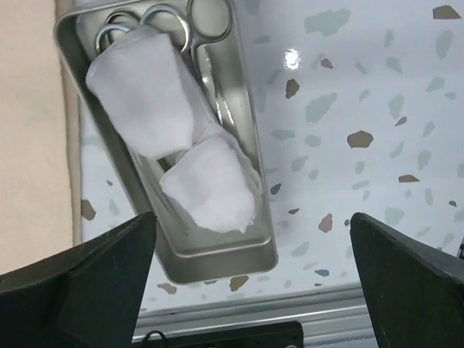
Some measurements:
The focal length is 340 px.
Measure longest side of the cloth located at [134, 79].
(1) 1.6 centimetres (2) 0.8 centimetres (3) 7.0 centimetres (4) 3.3 centimetres
3
Verify: width of the cloth located at [134, 79] > 9 centimetres?
(1) No (2) Yes
1
What's the 3D distance the small silver metal tray located at [194, 254] to the cloth located at [134, 79]?
(1) 7.7 centimetres (2) 3.7 centimetres (3) 15.9 centimetres
3
